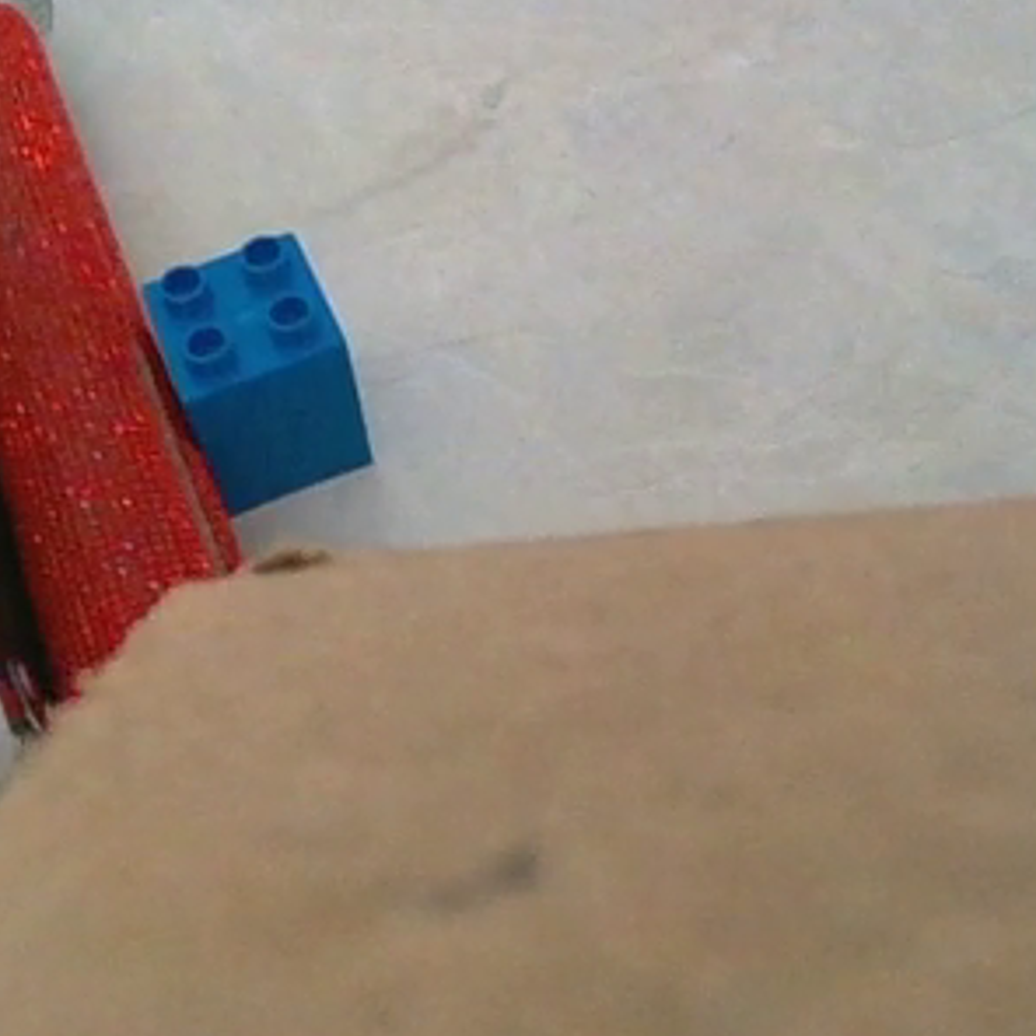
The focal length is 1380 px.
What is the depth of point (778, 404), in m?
0.272
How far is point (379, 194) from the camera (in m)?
0.320
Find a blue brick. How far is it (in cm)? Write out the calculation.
Position in the image: (257, 365)
Endpoints: (220, 257), (306, 487)
Apparent size = sqrt((306 - 220)^2 + (487 - 257)^2) = 246 px
Real size: about 4.7 cm
Depth = focal length * real size / apparent size = 1380 * 4.7 / 246 = 26.4 cm
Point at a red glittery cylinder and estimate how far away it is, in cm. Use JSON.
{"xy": [40, 351], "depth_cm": 25.2}
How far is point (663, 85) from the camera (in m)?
0.328
